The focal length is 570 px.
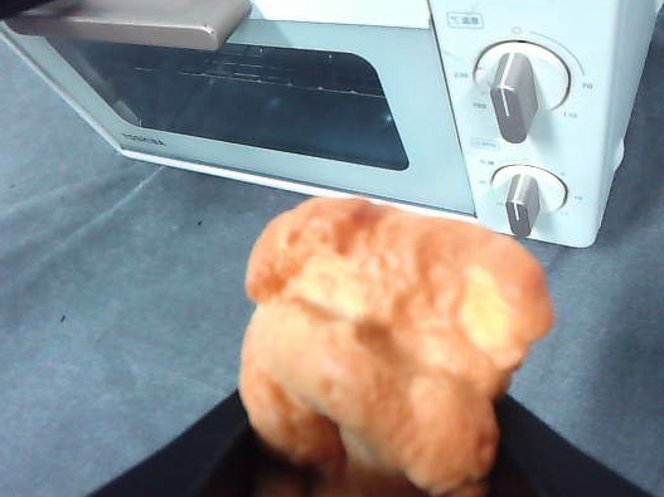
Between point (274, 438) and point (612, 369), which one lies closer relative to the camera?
point (274, 438)

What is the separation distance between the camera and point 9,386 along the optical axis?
430 mm

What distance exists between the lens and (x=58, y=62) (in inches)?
15.33

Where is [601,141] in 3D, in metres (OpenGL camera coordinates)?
(0.111, 0.044, -0.229)

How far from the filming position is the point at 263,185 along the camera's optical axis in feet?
1.43

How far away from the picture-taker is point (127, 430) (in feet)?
1.24

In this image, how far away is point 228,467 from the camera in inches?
3.51

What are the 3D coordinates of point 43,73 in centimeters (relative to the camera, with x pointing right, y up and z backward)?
(-20.0, 12.2, -40.8)

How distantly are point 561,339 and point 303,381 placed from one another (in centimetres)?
26.4

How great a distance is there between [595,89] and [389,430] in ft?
0.57

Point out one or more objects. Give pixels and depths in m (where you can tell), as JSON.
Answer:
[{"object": "lumpy golden bread", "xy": [393, 336], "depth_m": 0.093}, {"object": "oven", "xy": [332, 71]}]

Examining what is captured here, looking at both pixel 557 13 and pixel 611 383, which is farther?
pixel 611 383

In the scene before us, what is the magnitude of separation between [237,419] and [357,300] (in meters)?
0.03

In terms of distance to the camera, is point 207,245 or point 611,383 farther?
point 207,245

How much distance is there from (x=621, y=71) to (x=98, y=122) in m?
0.38

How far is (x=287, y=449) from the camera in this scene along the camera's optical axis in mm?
96

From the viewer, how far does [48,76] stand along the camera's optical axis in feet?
1.34

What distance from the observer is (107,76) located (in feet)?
1.31
